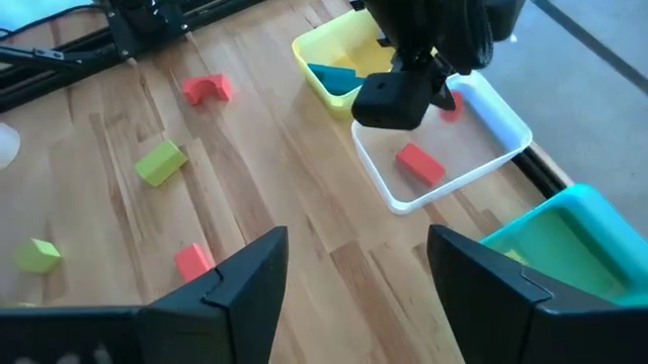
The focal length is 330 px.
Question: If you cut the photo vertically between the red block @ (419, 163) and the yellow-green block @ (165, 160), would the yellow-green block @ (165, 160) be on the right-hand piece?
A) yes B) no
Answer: B

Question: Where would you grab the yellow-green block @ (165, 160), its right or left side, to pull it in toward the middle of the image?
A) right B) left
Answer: A

